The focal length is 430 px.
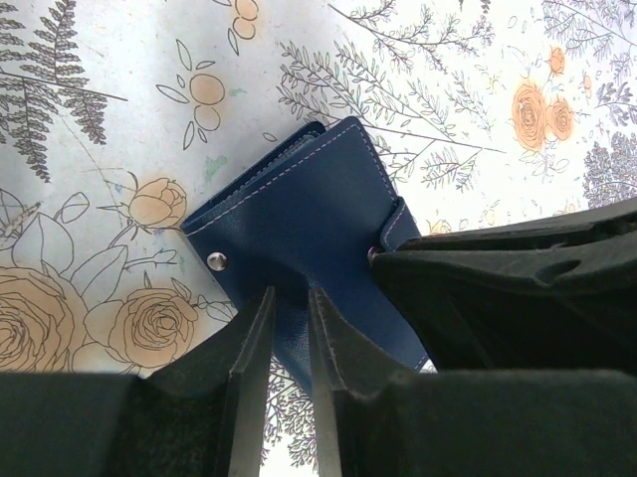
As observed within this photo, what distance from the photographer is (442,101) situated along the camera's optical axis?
223mm

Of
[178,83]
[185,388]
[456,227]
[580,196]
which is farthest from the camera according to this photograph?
[580,196]

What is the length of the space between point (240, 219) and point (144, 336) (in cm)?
4.8

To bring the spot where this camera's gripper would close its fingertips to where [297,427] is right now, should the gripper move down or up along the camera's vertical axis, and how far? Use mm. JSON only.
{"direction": "down", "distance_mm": 54}

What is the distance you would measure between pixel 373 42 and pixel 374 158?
6.2cm

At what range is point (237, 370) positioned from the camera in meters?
0.077

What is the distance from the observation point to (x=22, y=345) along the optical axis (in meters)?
0.114

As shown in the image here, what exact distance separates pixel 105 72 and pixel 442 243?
0.401 feet

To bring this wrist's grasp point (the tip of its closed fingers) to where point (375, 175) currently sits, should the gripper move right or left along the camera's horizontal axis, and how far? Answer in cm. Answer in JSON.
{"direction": "right", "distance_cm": 3.2}

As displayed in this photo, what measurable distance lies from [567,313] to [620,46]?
0.365m

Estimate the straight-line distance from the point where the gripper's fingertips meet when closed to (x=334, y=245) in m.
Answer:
0.026

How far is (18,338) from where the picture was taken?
11.3cm

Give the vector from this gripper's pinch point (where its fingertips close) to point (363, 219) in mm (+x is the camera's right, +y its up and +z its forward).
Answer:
(27, 28, 18)

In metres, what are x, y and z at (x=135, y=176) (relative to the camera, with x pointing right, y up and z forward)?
(-0.058, 0.020, 0.133)

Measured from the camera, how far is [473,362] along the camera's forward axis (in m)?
0.132

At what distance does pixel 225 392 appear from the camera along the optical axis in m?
0.064

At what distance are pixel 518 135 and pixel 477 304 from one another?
18.1cm

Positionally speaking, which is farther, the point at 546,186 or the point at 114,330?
the point at 546,186

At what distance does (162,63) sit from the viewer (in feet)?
0.454

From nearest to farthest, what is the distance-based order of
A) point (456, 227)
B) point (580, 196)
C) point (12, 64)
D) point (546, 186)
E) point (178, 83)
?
point (12, 64) < point (178, 83) < point (456, 227) < point (546, 186) < point (580, 196)

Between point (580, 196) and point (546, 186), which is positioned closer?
point (546, 186)

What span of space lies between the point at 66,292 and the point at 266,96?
97mm

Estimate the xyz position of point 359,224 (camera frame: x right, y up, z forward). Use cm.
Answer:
(1.6, 0.6, 16.6)

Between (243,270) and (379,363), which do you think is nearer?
(379,363)

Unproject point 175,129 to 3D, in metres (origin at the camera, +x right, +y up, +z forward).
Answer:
(-0.048, 0.036, 0.141)

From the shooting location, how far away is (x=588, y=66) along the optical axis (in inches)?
12.72

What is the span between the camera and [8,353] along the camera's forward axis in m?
0.112
